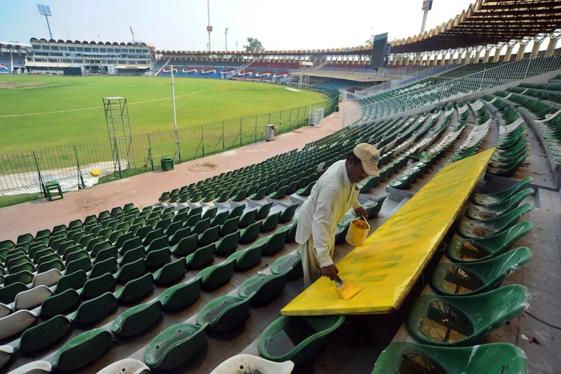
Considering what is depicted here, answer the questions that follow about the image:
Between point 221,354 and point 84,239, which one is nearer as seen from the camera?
point 221,354

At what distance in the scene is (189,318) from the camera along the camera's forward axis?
3547mm

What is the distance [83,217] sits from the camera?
11141mm

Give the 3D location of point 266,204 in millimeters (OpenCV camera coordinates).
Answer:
(-316, 406, 6586)

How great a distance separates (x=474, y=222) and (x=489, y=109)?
13.1 m

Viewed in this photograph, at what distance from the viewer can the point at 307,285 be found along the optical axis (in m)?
3.40

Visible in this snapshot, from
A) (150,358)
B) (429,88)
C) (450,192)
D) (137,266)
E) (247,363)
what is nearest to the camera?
(247,363)

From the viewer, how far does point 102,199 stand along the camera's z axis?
1242cm

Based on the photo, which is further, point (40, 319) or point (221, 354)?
point (40, 319)

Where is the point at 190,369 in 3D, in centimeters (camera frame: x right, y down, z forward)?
(-85, 172, 271)

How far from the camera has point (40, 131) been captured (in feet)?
73.2

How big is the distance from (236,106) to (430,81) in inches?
856

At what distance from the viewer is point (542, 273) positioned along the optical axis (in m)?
2.94

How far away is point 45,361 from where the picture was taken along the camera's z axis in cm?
265

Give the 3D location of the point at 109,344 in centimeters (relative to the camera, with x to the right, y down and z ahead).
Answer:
(-182, 168, 307)

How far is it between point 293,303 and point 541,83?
2092cm

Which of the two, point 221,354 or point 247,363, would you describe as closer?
point 247,363

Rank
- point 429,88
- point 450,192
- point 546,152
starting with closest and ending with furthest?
point 450,192 → point 546,152 → point 429,88

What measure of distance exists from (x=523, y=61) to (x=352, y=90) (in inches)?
1592

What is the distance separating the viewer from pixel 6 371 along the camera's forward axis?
3.16m

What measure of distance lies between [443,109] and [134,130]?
2280 cm

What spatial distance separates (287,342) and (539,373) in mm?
1813

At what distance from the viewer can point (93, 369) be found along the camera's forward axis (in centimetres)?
295
